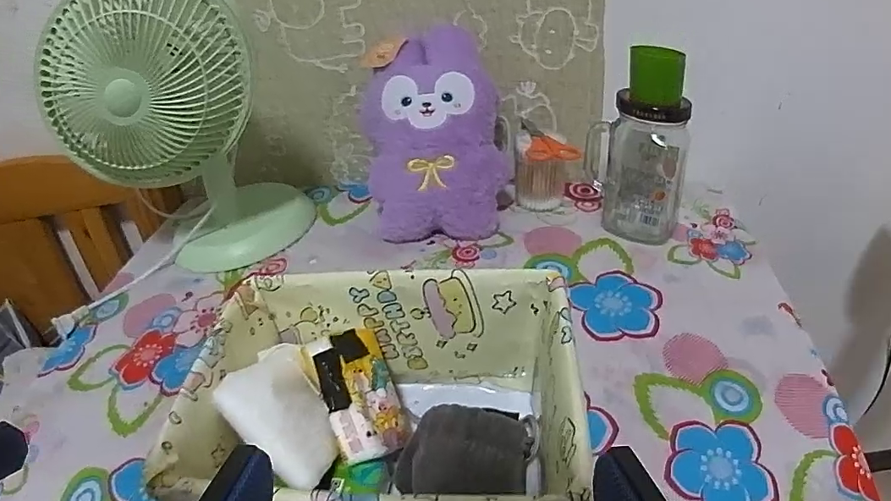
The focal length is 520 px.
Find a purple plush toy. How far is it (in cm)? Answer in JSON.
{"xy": [431, 135], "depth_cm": 46.7}
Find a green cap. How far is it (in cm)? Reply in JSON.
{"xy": [657, 78], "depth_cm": 38.7}
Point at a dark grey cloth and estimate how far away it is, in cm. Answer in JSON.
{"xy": [464, 454], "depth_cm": 25.7}
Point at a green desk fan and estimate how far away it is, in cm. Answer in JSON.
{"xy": [145, 78], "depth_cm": 34.1}
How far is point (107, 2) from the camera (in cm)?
30.2
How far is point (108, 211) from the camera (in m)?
0.68
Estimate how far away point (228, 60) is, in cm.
36.6
